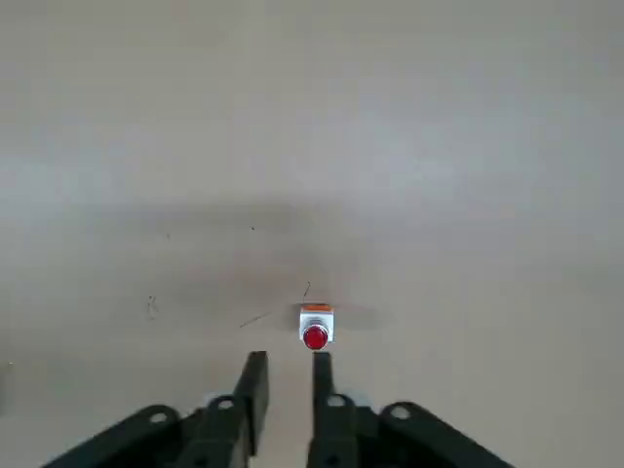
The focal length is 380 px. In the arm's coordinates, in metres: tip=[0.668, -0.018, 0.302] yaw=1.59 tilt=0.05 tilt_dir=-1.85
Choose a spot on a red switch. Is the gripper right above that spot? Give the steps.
Red switch: at (316, 331)
Where the gripper would land: (318, 256)
Gap right in the picture ~ 0.000 m
Gap up in the picture ~ -0.065 m
Picture right, in the arm's axes = (cos(yaw), sin(yaw)) = (cos(1.59), sin(1.59)) = (-0.019, 1.000)
Picture up, in the arm's axes = (-sin(yaw), cos(yaw)) = (-1.000, -0.019)
Move = gap right * picture right + gap up * picture up = 0.000 * (-0.019, 1.000) + (-0.065) * (-1.000, -0.019) = (0.065, 0.001) m
Goal = tip + move = (0.668, -0.018) + (0.065, 0.001) = (0.733, -0.017) m
Distance to move = sqrt(0.065**2 + 0.001**2) = 0.065 m
Lined up (within 0.02 m)? 0.065 >= 0.02, so no
